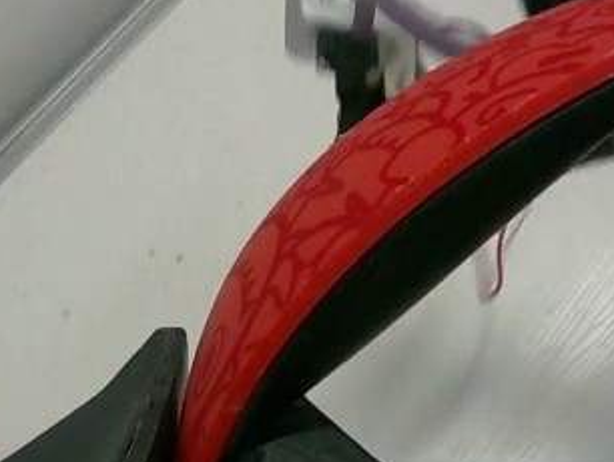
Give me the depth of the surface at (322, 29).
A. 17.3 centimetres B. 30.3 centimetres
B

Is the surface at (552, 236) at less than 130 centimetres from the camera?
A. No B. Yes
B

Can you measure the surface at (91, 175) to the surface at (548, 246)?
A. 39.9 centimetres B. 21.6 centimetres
A

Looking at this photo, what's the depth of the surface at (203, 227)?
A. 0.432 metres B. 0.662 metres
B

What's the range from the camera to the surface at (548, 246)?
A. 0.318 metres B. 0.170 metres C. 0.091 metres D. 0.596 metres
D

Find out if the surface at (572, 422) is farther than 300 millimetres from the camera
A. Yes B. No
A

